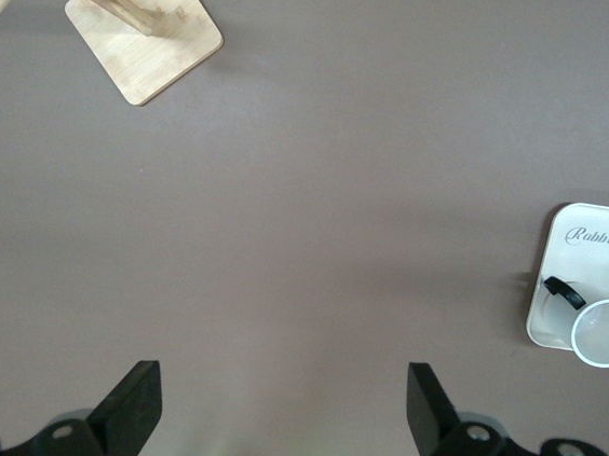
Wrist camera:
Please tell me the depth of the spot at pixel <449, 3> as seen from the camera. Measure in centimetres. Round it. 55 centimetres
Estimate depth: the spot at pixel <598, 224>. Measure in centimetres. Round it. 59 centimetres
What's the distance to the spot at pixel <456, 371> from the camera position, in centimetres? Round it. 65 centimetres
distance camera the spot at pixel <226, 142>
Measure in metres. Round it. 0.60 metres
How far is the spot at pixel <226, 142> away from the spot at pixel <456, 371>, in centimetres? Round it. 49 centimetres
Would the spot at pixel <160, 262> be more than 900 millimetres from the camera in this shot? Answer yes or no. no
